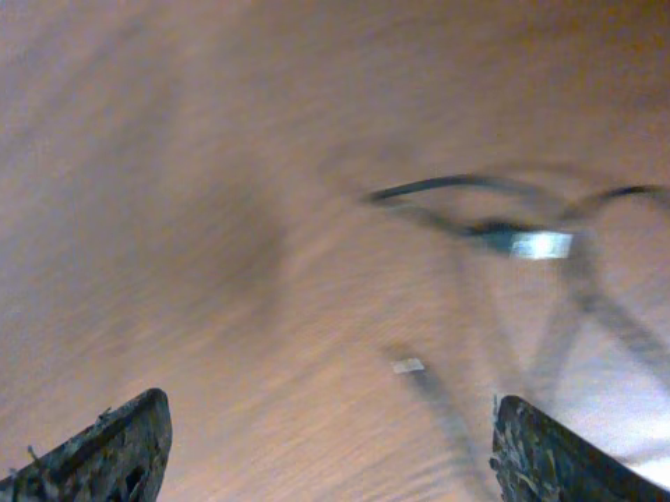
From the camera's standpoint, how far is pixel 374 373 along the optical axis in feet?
0.740

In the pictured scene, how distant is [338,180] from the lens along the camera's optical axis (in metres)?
0.242

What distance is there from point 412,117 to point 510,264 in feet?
0.297

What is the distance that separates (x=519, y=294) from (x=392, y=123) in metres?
0.109

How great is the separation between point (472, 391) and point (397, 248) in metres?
0.078

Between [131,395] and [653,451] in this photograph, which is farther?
[131,395]

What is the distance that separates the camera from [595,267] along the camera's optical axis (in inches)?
8.31

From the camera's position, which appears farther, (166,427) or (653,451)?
(653,451)

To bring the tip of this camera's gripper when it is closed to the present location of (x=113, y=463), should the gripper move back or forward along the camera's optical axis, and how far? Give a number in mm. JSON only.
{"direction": "back", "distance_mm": 23}

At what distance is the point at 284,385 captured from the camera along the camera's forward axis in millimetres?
234

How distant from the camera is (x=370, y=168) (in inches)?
9.44

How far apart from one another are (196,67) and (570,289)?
24.0 cm

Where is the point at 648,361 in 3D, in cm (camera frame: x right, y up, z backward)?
(14.1, -5.0, -20.2)

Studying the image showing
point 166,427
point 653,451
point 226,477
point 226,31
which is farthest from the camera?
point 226,31

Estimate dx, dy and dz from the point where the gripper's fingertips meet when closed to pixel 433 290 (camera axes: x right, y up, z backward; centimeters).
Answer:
(4.9, 1.5, -13.0)

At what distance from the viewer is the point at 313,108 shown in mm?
251

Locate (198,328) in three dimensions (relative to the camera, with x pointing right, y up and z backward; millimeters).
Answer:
(-74, -42, -248)

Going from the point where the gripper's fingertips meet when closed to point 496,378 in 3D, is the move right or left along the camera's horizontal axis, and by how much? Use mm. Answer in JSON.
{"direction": "right", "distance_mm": 76}

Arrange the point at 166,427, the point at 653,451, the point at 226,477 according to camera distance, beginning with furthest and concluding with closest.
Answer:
the point at 226,477
the point at 653,451
the point at 166,427

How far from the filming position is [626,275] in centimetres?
20.8

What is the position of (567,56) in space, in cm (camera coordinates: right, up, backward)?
(11.7, 9.8, -22.6)

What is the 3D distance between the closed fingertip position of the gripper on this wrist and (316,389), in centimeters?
14.1

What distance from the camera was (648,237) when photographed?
0.208 metres

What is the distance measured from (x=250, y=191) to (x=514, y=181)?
0.455 ft

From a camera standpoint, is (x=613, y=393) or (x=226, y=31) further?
(x=226, y=31)

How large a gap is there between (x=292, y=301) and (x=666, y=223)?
0.183 m

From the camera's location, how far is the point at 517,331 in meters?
0.215
